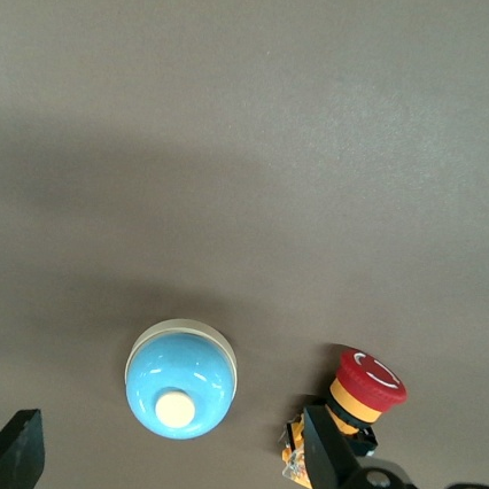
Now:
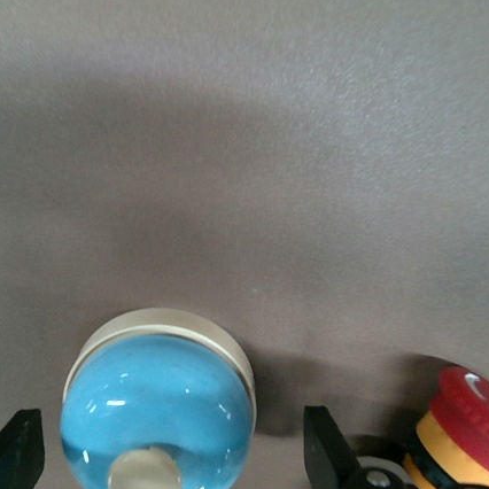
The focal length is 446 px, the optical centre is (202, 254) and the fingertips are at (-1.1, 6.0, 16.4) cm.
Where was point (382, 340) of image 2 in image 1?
[309, 335]
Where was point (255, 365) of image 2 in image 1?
[235, 352]
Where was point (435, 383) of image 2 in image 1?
[339, 361]
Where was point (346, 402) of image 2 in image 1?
[288, 373]
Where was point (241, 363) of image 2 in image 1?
[228, 350]
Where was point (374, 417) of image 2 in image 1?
[306, 382]
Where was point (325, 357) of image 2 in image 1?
[276, 346]
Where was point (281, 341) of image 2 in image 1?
[250, 336]
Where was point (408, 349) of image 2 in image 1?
[323, 340]
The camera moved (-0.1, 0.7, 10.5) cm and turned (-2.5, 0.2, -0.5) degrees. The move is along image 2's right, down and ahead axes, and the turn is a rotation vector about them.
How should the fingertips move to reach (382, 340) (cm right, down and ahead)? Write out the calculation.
Match in image 1: (309, 335)
Lens distortion: small
Corrected for the turn = (309, 335) rotated by (2.5, -0.2, 0.5) degrees = (306, 316)
Shift in x = 306 - 382 = -76 px
Pixels from centre = 306 - 202 = 104 px
Depth = (focal length * move right - pixels from centre * move ahead) / shift = (446 * (-0.1) - 104 * 10.5) / (-76) = (-44.6 - 1092) / (-76) = -1136.6 / (-76) = 15.0 cm
Right of the camera = (x - centre x) * depth / focal length = (382 - 202) * 15.0 / 446 = 6.1 cm
Down from the camera = (y - centre y) * depth / focal length = (340 - 254) * 15.0 / 446 = 2.9 cm
From the fingertips = (right, down, depth) - fingertips = (6.1, 2.9, 15.0) - (-1.1, 6.0, 16.4) = (7.2, -3.1, -1.4) cm
Between the fingers? no
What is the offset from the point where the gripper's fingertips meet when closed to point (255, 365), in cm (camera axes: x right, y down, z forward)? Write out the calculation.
Match in image 1: (235, 352)
Lens distortion: small
Corrected for the turn = (235, 352) rotated by (2.5, -0.2, 0.5) degrees = (232, 332)
Shift in y = 332 - 365 = -33 px
Pixels from centre = 332 - 254 = 78 px
Depth = (focal length * move down - pixels from centre * move ahead) / shift = (446 * 0.7 - 78 * 10.5) / (-33) = (312.2 - 819) / (-33) = -506.8 / (-33) = 15.4 cm
Right of the camera = (x - centre x) * depth / focal length = (255 - 202) * 15.4 / 446 = 1.8 cm
Down from the camera = (y - centre y) * depth / focal length = (365 - 254) * 15.4 / 446 = 3.8 cm
From the fingertips = (right, down, depth) - fingertips = (1.8, 3.8, 15.4) - (-1.1, 6.0, 16.4) = (2.9, -2.2, -1.0) cm
Between the fingers? no
